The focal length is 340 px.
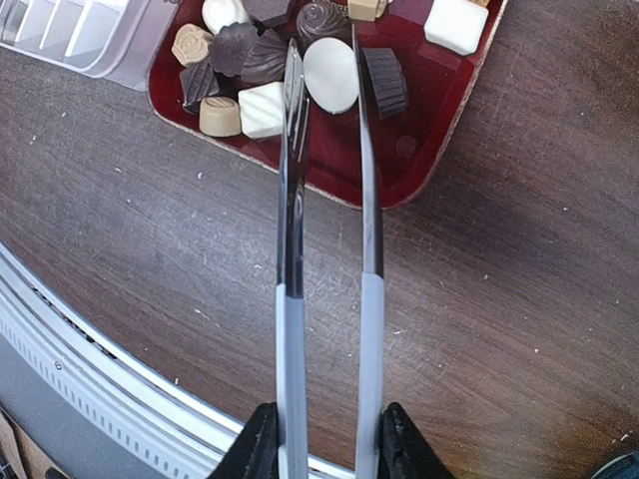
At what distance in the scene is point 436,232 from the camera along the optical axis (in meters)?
0.171

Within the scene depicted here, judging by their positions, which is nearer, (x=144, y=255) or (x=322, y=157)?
(x=322, y=157)

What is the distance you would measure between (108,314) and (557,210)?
1.037 ft

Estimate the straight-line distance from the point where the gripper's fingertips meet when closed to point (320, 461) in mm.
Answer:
163

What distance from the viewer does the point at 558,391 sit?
171mm

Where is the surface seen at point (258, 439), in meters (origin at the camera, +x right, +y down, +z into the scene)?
(-0.016, 0.048, 0.070)

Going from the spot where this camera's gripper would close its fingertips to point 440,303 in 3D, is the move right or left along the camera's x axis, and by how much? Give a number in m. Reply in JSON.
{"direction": "right", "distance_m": 0.062}

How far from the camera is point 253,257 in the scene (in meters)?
0.192

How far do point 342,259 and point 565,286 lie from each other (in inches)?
5.21

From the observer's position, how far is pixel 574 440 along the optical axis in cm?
17.3

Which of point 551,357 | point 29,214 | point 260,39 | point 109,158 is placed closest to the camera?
point 260,39

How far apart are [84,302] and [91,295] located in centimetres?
1.4

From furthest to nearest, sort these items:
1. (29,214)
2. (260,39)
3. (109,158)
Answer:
(29,214)
(109,158)
(260,39)

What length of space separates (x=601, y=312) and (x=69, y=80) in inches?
16.44

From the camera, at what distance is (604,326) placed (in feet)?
0.518

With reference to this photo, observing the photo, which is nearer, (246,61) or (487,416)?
(246,61)

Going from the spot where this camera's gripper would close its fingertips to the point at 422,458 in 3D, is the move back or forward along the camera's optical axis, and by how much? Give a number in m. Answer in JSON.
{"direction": "back", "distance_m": 0.032}

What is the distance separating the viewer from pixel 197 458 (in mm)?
235

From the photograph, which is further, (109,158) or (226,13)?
(109,158)

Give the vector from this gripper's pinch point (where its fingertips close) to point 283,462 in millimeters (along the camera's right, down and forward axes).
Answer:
(-12, 2, -21)

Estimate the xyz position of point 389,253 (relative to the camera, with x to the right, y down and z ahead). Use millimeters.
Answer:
(35, 9, 177)

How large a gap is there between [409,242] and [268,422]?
0.399 ft

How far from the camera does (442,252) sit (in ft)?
0.564

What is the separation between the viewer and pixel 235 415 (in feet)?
0.716

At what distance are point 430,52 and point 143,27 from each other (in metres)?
0.154

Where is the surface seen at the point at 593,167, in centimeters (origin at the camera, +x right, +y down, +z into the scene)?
(15.1, -3.9, 14.6)

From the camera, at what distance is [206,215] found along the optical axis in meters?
0.194
